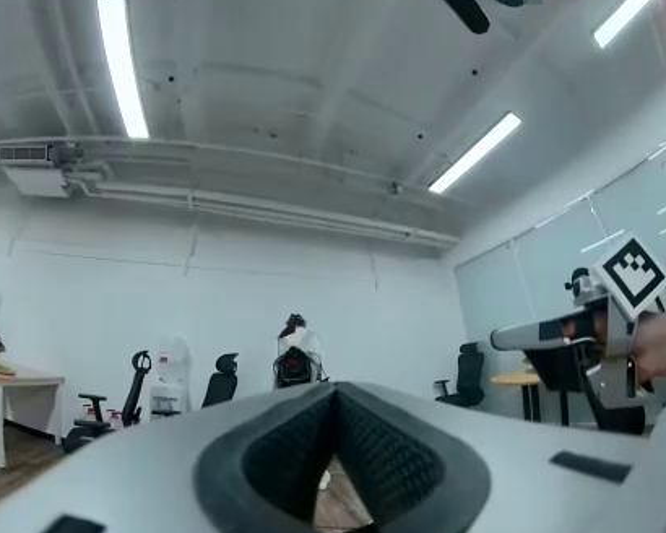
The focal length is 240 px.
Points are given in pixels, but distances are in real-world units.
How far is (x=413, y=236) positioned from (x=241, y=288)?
2288mm

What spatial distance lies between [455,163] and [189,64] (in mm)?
2740

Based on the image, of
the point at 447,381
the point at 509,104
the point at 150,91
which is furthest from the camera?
the point at 447,381

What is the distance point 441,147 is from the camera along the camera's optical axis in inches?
112.89

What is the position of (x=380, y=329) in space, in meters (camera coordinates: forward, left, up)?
(2.962, -0.596, -0.780)

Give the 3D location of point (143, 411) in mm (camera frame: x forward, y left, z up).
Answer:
(1678, 1696, -1314)

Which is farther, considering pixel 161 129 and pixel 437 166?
pixel 437 166

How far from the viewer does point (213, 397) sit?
65.09 inches

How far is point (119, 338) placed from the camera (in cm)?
190.0

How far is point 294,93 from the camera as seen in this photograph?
218.4cm

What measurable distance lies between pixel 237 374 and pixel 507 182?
12.785 ft

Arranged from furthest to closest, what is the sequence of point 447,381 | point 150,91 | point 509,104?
point 447,381
point 509,104
point 150,91

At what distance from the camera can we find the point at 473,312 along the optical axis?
3.133 metres

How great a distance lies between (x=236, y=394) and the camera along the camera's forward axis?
2170mm

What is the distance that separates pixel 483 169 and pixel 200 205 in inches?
142.96

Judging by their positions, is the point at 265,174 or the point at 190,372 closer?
the point at 190,372

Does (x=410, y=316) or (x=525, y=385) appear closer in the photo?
(x=525, y=385)

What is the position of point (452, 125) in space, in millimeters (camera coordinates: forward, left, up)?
(2532, -1434, 1686)

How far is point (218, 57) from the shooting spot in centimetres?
169.6

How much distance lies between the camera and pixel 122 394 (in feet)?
5.714

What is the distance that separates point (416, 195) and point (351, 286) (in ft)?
5.569

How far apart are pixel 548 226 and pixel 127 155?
465.1 centimetres

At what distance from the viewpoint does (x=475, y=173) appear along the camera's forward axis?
10.309 ft
